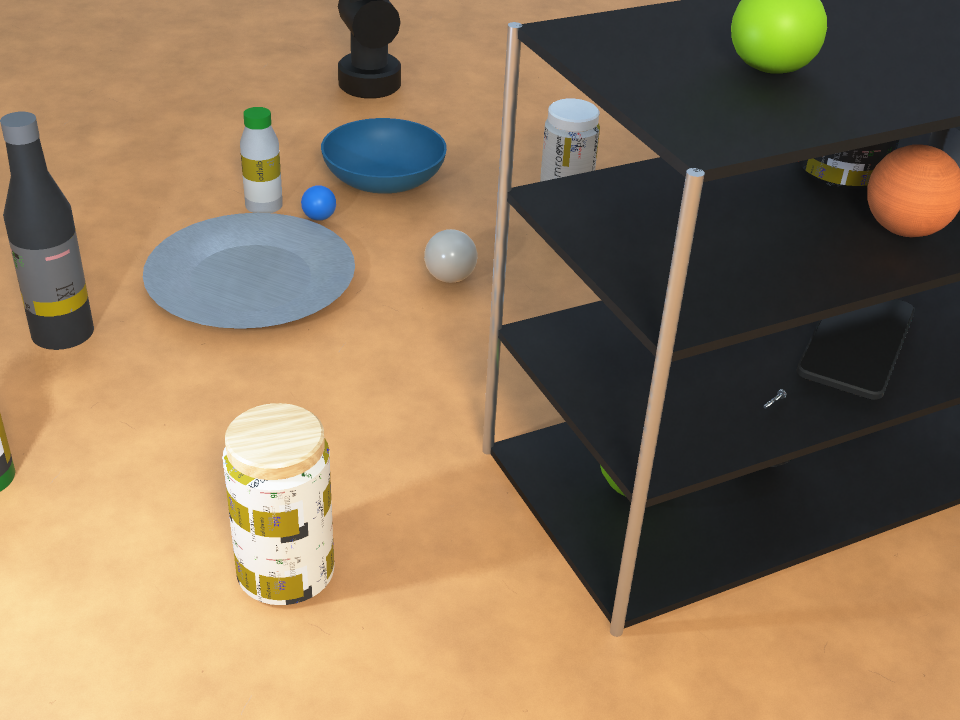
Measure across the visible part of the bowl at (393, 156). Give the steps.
True size ≈ 14.6 cm
Edges: (323, 156), (444, 156)
Apparent size = 444 − 323 = 121 px
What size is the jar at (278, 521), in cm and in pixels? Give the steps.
True size ≈ 15.8 cm
Edges: (273, 403), (282, 604)
Apparent size = √((282 − 273)² + (604 − 403)²) = 201 px
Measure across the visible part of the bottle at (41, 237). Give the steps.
True size ≈ 23.4 cm
Edges: (17, 112), (64, 348)
Apparent size = √((64 − 17)² + (348 − 112)²) = 241 px
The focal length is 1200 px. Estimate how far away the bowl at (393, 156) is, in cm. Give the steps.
Depth = focal length × true size / apparent size = 1200 × 14.6 / 121 = 144.8 cm
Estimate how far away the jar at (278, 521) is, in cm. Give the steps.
Depth = focal length × true size / apparent size = 1200 × 15.8 / 201 = 94.3 cm
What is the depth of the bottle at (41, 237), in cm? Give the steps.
Depth = focal length × true size / apparent size = 1200 × 23.4 / 241 = 116.5 cm
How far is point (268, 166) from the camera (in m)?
1.35
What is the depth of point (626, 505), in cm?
102.4
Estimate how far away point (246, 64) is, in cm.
170.5
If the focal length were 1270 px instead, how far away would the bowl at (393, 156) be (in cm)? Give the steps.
Depth = focal length × true size / apparent size = 1270 × 14.6 / 121 = 153.2 cm
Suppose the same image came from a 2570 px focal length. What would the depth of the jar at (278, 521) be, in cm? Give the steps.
Depth = focal length × true size / apparent size = 2570 × 15.8 / 201 = 202.0 cm
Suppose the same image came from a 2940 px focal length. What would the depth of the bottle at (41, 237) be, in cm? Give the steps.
Depth = focal length × true size / apparent size = 2940 × 23.4 / 241 = 285.5 cm
